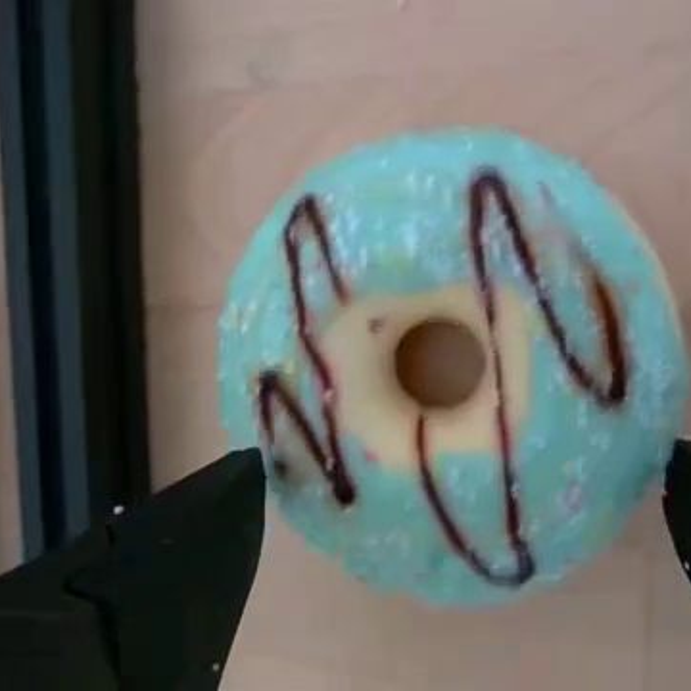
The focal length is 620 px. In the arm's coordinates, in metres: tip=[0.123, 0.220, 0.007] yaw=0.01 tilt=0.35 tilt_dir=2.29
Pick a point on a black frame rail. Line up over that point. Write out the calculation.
Black frame rail: at (52, 288)
Spot straight below the gripper: (460, 460)
Gap right in the image ≈ -0.096 m
Gap up in the image ≈ 0.031 m
Image right, in the arm's axes = (cos(yaw), sin(yaw)) = (cos(0.01), sin(0.01)) = (1.000, 0.010)
Image up, in the arm's axes = (-sin(yaw), cos(yaw)) = (-0.010, 1.000)
Move = gap right · image right + gap up · image up = -0.096 · (1.000, 0.010) + 0.031 · (-0.010, 1.000) = (-0.096, 0.030) m
Goal = tip + move = (0.123, 0.220) + (-0.096, 0.030) = (0.027, 0.250) m
Length of the move = √((-0.096)² + 0.030²) = 0.101 m
Lined up to begin with (within 0.02 m)? 0.101 ≥ 0.02, so no
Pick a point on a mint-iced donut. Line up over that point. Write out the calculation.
Mint-iced donut: at (446, 365)
Spot straight below the gripper: (460, 460)
Gap right in the image ≈ -0.002 m
Gap up in the image ≈ 0.017 m
Image right, in the arm's axes = (cos(yaw), sin(yaw)) = (cos(0.01), sin(0.01)) = (1.000, 0.010)
Image up, in the arm's axes = (-sin(yaw), cos(yaw)) = (-0.010, 1.000)
Move = gap right · image right + gap up · image up = -0.002 · (1.000, 0.010) + 0.017 · (-0.010, 1.000) = (-0.002, 0.017) m
Goal = tip + move = (0.123, 0.220) + (-0.002, 0.017) = (0.121, 0.237) m
Length of the move = √((-0.002)² + 0.017²) = 0.017 m
Lined up to begin with (within 0.02 m)? 0.017 < 0.02, so yes
